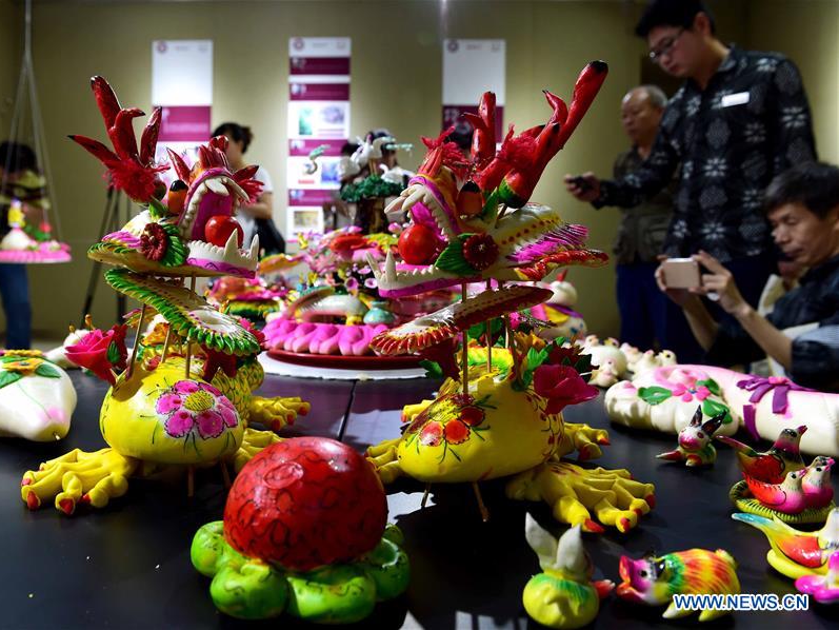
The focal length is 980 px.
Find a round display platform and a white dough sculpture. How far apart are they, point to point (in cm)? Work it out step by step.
Round display platform: pixel (341, 367), depth ≈ 189.8 cm
White dough sculpture: pixel (19, 396), depth ≈ 144.9 cm
Gap in the image plane ≈ 46.8 cm
Depth gap = 189.8 − 144.9 = 44.9 cm
Distance = √(gap in the image plane² + depth gap²) = √(46.8² + 44.9²) = 64.9 cm
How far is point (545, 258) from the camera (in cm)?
127.6
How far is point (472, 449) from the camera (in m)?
1.240
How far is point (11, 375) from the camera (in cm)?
147.0
